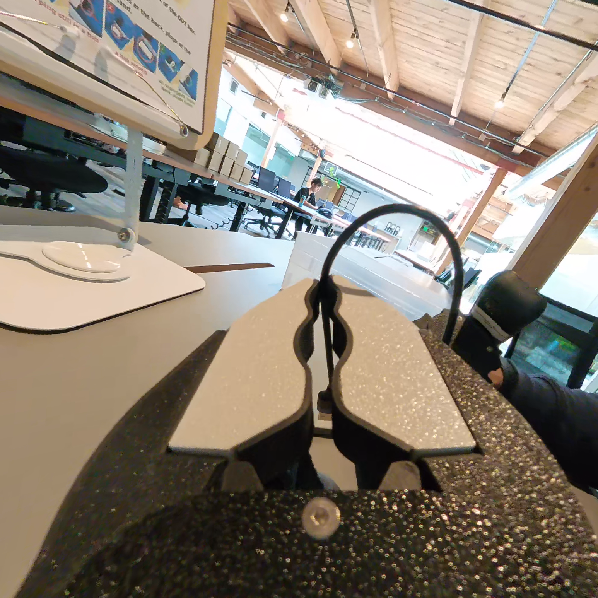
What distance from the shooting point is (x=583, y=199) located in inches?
55.93

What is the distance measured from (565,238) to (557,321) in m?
0.771

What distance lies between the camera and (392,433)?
0.063m

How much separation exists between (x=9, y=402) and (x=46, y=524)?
0.074 metres

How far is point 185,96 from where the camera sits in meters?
0.392

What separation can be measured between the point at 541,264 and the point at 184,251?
5.805ft

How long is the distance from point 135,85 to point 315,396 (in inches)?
14.07

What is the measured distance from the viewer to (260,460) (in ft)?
0.219

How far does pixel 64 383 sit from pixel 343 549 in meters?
0.212

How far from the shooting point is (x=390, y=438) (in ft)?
0.204

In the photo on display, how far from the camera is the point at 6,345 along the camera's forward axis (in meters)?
0.208

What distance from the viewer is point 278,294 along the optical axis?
11.2cm

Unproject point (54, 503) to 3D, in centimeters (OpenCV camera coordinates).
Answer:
(-10.3, 8.8, 14.1)

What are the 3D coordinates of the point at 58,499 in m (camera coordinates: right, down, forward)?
(-0.103, 0.088, 0.143)

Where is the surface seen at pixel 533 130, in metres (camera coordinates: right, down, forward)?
(3.429, -2.425, 4.288)

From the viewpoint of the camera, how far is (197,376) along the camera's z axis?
0.081 meters

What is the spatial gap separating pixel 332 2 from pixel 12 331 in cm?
616.1

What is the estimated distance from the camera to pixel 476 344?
0.944ft
